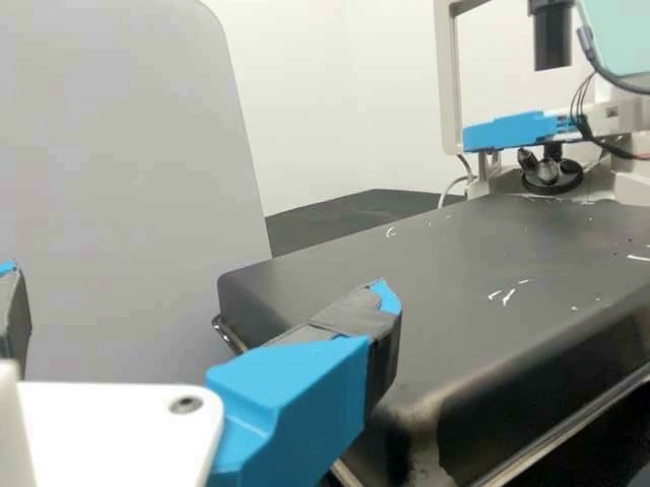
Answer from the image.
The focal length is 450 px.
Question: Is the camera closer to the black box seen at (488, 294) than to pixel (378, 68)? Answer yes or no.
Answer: Yes.

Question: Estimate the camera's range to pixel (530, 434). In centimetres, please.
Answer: Pixel (530, 434) lies at roughly 21.9 cm from the camera.

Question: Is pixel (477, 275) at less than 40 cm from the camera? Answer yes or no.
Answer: Yes.

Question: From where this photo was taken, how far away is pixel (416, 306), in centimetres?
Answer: From where the picture was taken, pixel (416, 306) is about 28.5 cm away.

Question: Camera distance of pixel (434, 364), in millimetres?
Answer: Looking through the camera, pixel (434, 364) is about 220 mm away.

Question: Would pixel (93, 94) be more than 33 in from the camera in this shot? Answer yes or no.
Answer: No.

